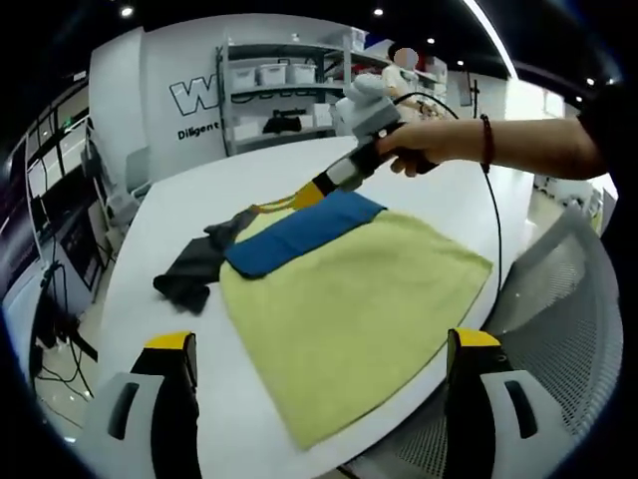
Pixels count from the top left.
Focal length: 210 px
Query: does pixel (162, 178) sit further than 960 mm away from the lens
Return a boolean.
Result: True
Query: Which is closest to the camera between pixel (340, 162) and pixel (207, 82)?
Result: Pixel (340, 162)
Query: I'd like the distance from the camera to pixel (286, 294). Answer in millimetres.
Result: 259 mm
